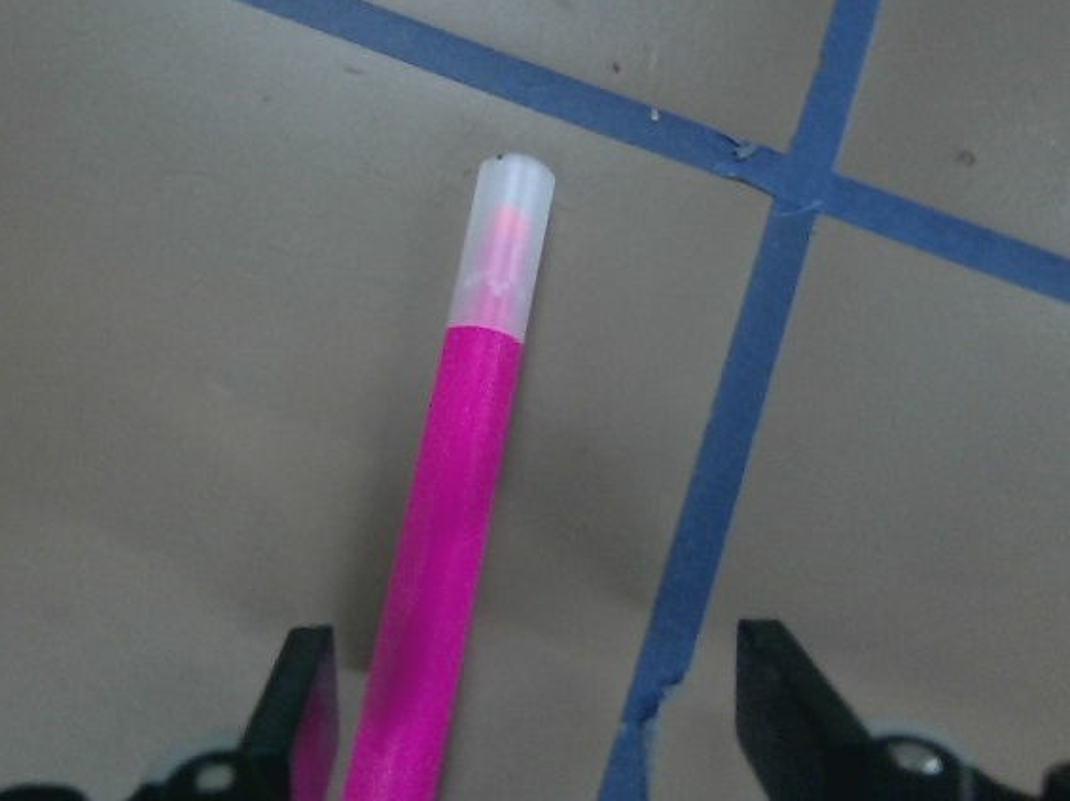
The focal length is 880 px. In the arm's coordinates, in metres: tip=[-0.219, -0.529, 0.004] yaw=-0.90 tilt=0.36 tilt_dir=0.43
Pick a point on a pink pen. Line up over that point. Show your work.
Pink pen: pixel (436, 572)
Going straight down, the gripper lands at: (528, 660)
Error right in the picture: about -0.018 m
Error up in the picture: about 0.016 m
Picture right, in the arm's axes = (cos(yaw), sin(yaw)) = (cos(-0.90), sin(-0.90)) = (0.622, -0.783)
Picture up, in the arm's axes = (-sin(yaw), cos(yaw)) = (0.783, 0.622)
Move = error right * picture right + error up * picture up = -0.018 * (0.622, -0.783) + 0.016 * (0.783, 0.622) = (0.001, 0.024) m
Goal = tip + move = (-0.219, -0.529) + (0.001, 0.024) = (-0.218, -0.505) m
Distance to move = sqrt(0.001^2 + 0.024^2) = 0.024 m
Lined up before the move (within 0.02 m)? 0.024 >= 0.02, so no
